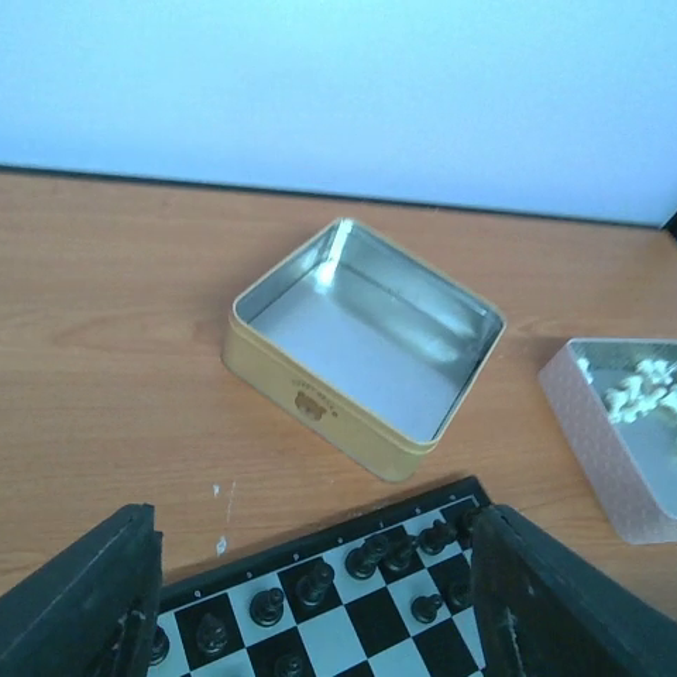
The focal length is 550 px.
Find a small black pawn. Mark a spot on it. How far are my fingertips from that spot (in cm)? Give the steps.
Where the fingertips would meet: at (317, 542), depth ≈ 9.5 cm
Small black pawn: at (265, 610), depth ≈ 31.0 cm
Forward = object depth - fingertip depth = 31.0 - 9.5 = 21.5 cm
Right of the fingertips ≈ -2.6 cm
Down from the fingertips ≈ 11.7 cm
Straight-line distance = sqrt(forward^2 + right^2 + down^2) = sqrt(21.5^2 + (-2.6)^2 + 11.7^2) = 24.6 cm
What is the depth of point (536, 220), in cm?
72.1
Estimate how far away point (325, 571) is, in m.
0.33
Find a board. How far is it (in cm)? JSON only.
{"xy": [363, 631], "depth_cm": 32.3}
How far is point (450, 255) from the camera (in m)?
0.62
